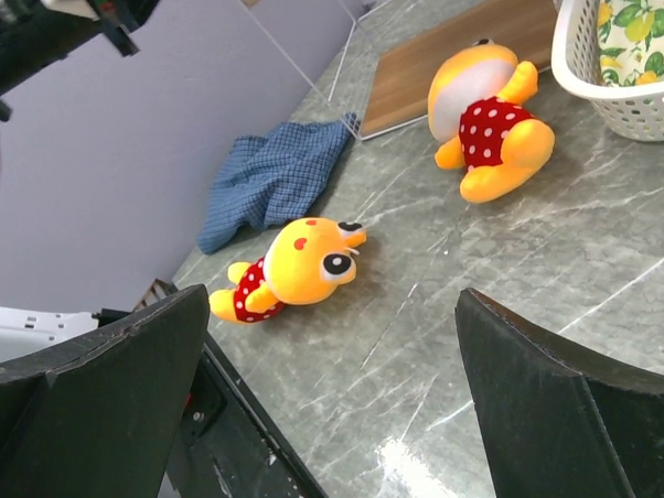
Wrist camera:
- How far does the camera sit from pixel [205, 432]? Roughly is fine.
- 54 centimeters
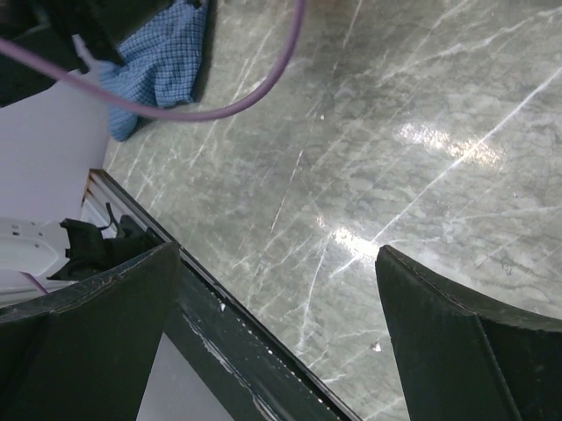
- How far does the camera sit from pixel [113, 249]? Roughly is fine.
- 54 centimeters
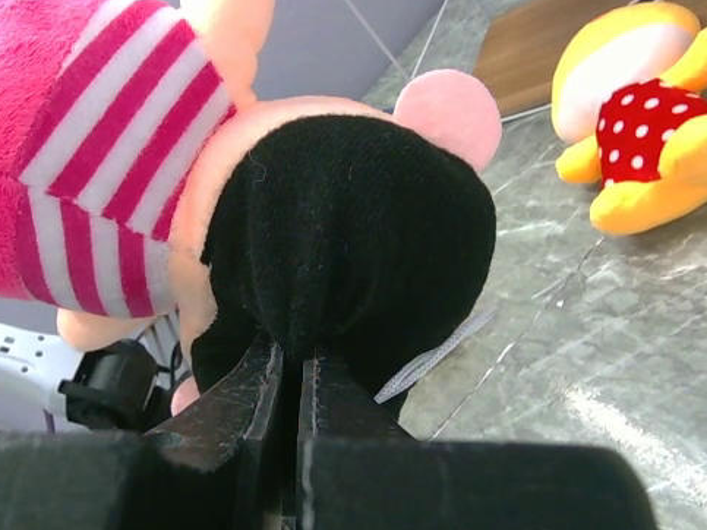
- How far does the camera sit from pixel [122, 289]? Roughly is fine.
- 13 centimeters
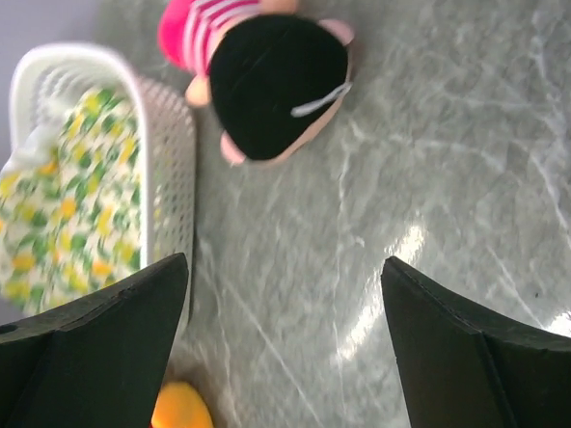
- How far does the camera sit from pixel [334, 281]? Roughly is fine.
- 34 centimeters
